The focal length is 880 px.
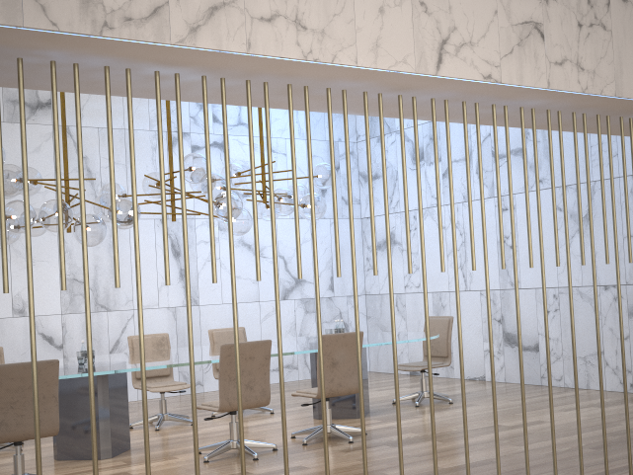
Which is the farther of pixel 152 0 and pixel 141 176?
pixel 141 176

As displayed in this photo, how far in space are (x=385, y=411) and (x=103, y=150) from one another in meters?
5.33

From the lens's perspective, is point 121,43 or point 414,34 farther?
point 414,34

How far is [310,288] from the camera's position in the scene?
13664 mm

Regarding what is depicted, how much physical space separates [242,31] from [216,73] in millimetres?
398

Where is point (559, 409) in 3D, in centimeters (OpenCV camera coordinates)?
(255, 181, 915)

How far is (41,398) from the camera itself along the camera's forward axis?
6.45m

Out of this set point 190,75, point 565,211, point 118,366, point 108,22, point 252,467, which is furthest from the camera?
point 118,366

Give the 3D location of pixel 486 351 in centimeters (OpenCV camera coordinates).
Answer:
(233, 156, 1200)

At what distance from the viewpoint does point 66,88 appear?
4473 millimetres

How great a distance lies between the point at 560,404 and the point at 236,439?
3.86 m

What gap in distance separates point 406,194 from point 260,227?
853cm

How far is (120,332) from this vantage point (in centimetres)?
1189

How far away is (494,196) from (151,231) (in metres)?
4.75

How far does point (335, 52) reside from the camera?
14.1ft

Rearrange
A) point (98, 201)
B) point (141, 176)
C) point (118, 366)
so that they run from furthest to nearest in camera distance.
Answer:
point (141, 176)
point (98, 201)
point (118, 366)

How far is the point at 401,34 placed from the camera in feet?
14.9

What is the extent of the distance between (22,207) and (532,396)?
20.2 ft

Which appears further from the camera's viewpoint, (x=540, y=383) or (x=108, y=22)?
(x=540, y=383)

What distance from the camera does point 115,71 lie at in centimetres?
420

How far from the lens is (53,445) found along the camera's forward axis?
7850 mm

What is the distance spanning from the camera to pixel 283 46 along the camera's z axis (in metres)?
4.12

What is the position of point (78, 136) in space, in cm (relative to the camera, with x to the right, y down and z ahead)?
(-103, -44, 381)
